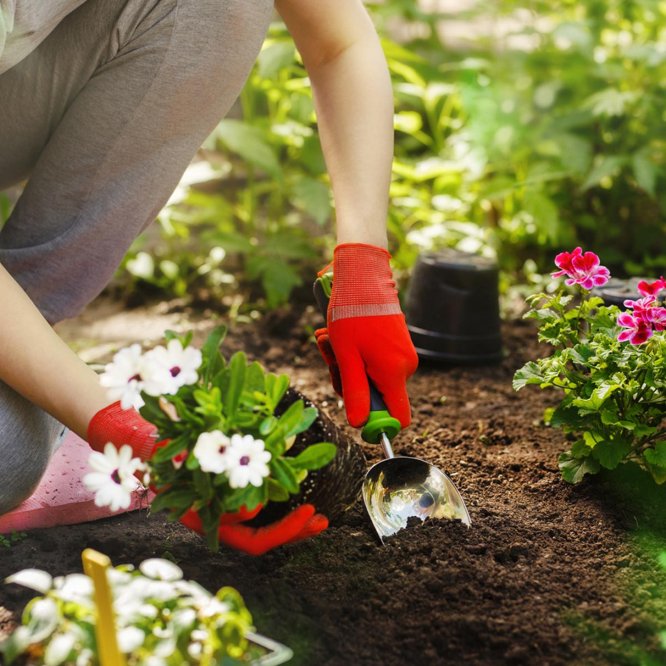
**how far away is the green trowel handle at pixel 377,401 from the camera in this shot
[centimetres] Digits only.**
105.3

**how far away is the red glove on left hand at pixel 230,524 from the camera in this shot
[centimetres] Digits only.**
89.7

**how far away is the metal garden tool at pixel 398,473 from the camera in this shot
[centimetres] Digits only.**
104.5

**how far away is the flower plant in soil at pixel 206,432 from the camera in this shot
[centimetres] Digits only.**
82.4

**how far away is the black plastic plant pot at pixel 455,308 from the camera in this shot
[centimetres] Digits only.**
143.1

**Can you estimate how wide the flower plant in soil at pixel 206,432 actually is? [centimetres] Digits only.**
17.0

